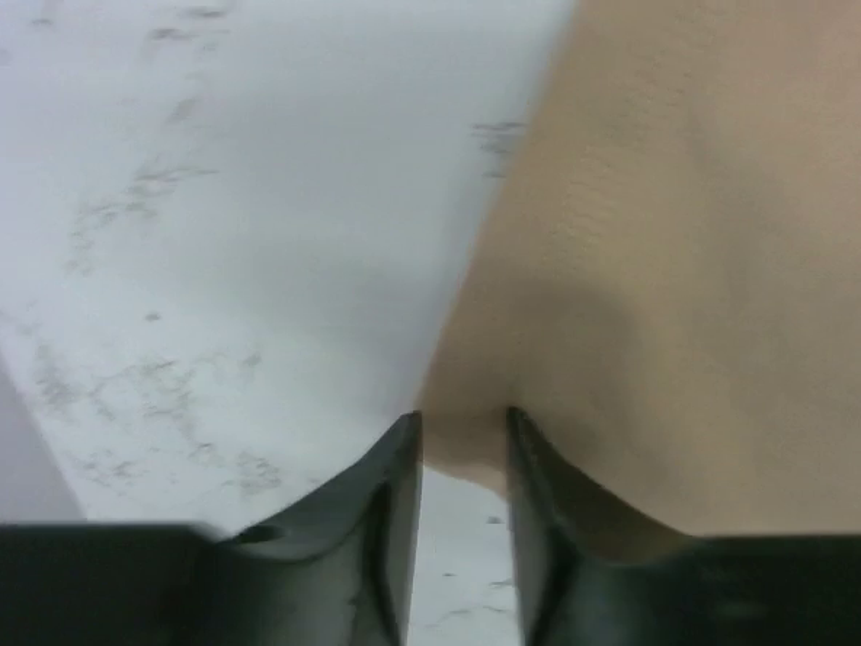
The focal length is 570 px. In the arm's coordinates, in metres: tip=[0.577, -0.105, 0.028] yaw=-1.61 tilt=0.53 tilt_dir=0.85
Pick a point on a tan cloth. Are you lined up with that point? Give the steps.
Tan cloth: at (694, 291)
Where the gripper would land: (472, 407)
Gap right in the image: about 0.048 m
Gap up in the image: about 0.043 m
Image right, in the arm's axes = (cos(yaw), sin(yaw)) = (cos(-1.61), sin(-1.61)) = (-0.039, -0.999)
Image up, in the arm's axes = (-sin(yaw), cos(yaw)) = (0.999, -0.039)
Move = gap right * image right + gap up * image up = 0.048 * (-0.039, -0.999) + 0.043 * (0.999, -0.039) = (0.041, -0.050) m
New position = tip + move = (0.577, -0.105) + (0.041, -0.050) = (0.618, -0.155) m
Distance to move = sqrt(0.041^2 + (-0.050)^2) = 0.065 m
Lined up (within 0.02 m)? 0.065 >= 0.02, so no
